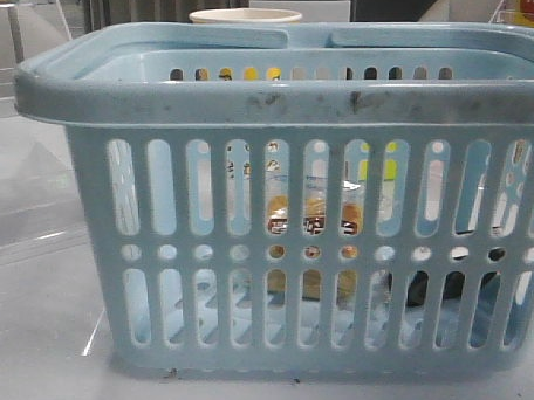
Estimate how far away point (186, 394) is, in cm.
33.6
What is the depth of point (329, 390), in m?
0.339
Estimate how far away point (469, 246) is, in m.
0.299
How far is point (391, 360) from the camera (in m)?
0.333
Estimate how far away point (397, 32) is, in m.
0.446
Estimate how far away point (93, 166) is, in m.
0.285
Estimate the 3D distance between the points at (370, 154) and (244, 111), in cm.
6.7
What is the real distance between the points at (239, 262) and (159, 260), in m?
0.042
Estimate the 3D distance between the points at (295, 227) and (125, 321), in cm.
11.4
